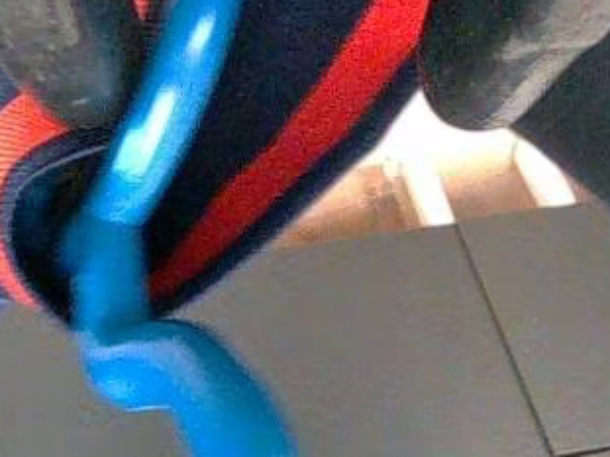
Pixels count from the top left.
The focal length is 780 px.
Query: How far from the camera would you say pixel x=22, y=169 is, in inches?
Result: Around 4 inches.
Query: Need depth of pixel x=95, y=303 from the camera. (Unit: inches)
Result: It's roughly 3 inches from the lens.
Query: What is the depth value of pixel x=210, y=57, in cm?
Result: Close to 9 centimetres.
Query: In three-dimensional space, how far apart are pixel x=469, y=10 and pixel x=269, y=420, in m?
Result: They're about 0.05 metres apart.
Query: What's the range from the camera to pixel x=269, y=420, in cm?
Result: I'd say 7 centimetres.
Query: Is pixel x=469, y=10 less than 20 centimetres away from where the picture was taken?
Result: yes
